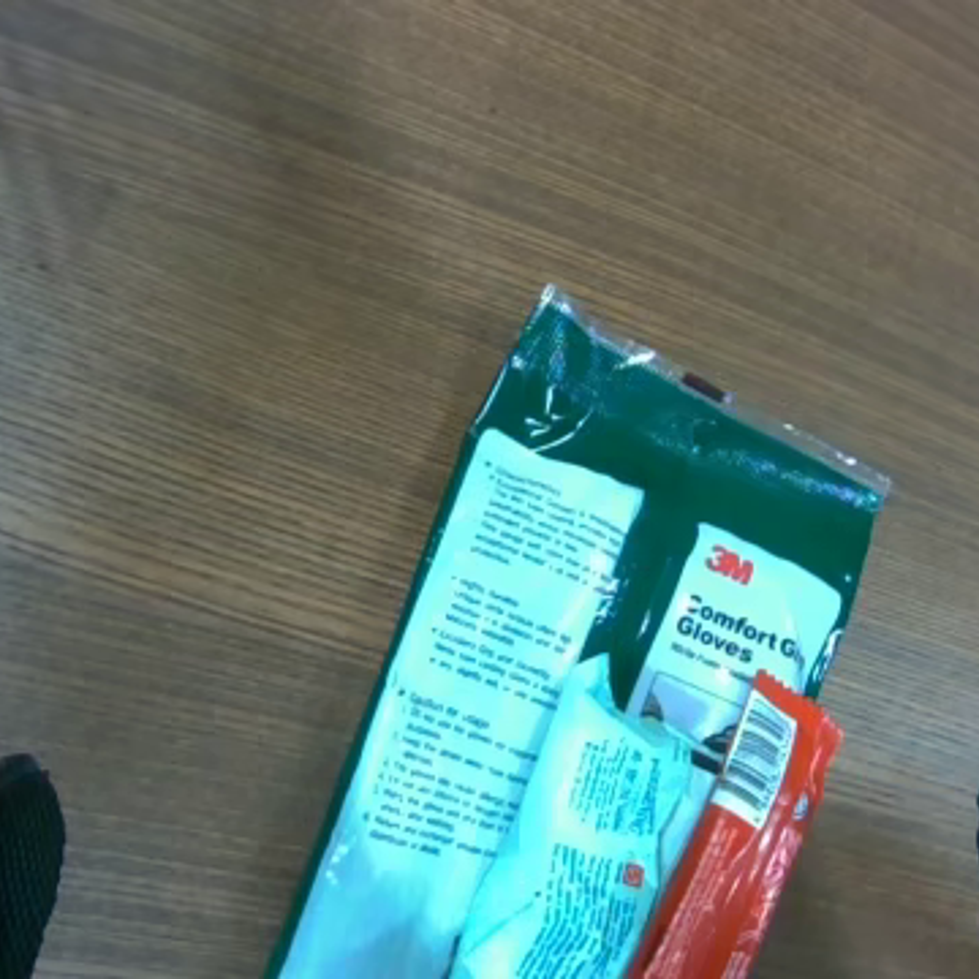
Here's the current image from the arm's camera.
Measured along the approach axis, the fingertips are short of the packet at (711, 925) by 90 millimetres.
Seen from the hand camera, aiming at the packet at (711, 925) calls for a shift down.
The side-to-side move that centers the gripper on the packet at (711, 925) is 51 millimetres to the right.
